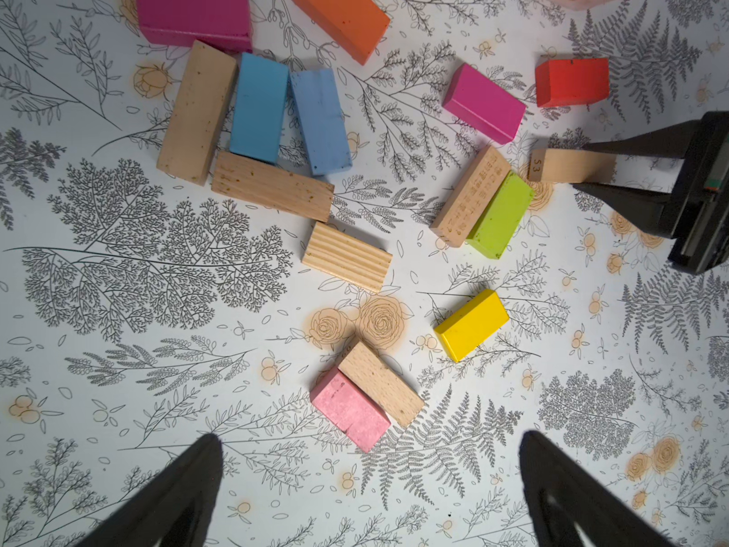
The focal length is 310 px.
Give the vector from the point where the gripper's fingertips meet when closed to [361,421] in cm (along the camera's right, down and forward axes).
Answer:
(-0.3, 5.4, 13.5)

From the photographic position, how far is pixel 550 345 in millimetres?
284

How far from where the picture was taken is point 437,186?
9.52 inches

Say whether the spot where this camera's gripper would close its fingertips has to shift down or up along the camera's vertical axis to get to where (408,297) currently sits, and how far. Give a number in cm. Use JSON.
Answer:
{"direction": "up", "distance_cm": 3.2}

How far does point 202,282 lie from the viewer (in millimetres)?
209

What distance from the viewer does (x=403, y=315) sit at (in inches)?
9.71

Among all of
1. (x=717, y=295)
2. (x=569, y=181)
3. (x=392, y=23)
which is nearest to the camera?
(x=392, y=23)

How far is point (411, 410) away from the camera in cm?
24.1

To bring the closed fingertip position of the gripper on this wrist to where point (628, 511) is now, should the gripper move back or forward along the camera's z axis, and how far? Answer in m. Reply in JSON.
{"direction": "back", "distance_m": 0.031}

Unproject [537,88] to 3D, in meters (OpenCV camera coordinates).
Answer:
(0.143, -0.143, 0.252)

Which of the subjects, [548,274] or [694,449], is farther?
[694,449]

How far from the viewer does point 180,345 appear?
0.687 feet

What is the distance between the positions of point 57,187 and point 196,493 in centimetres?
20.1

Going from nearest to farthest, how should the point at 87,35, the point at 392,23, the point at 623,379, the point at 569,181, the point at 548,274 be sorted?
the point at 87,35, the point at 392,23, the point at 569,181, the point at 548,274, the point at 623,379

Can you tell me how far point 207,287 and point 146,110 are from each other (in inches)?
4.31

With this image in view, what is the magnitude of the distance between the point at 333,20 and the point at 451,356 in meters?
0.240

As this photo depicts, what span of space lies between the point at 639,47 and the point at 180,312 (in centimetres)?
43.7

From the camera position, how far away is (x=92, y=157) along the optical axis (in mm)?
187

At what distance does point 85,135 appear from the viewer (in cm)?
18.5

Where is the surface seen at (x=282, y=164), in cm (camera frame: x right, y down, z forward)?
(-5.6, -7.1, 21.3)

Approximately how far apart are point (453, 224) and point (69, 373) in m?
0.274

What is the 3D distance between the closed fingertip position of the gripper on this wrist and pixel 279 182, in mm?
159

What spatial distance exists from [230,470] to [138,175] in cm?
20.1

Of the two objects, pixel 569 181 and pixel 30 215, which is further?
pixel 569 181

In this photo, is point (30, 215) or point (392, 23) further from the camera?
point (392, 23)

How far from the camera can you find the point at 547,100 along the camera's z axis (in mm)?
245

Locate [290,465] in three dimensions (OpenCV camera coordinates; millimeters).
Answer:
(-57, 137, 237)
